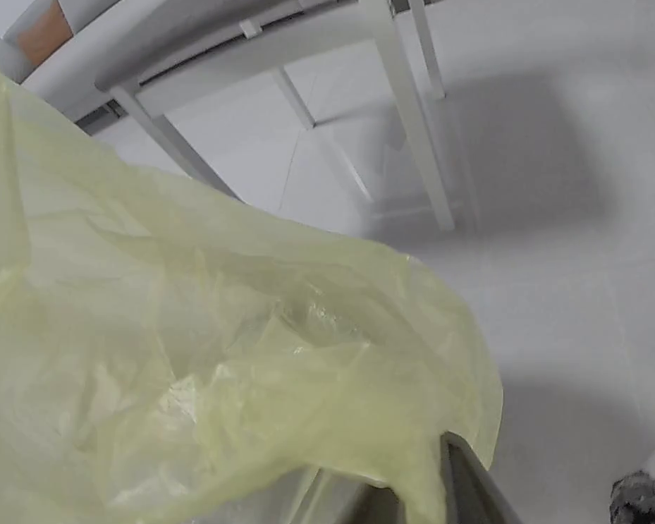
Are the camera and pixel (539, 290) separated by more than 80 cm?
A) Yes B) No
B
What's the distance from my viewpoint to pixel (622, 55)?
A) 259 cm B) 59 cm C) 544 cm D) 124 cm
B
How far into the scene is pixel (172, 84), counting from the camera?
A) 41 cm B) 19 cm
A
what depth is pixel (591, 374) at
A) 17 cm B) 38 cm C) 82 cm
B
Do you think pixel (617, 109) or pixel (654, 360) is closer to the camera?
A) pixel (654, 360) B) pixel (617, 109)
A
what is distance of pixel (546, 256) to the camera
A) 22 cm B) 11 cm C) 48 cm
C
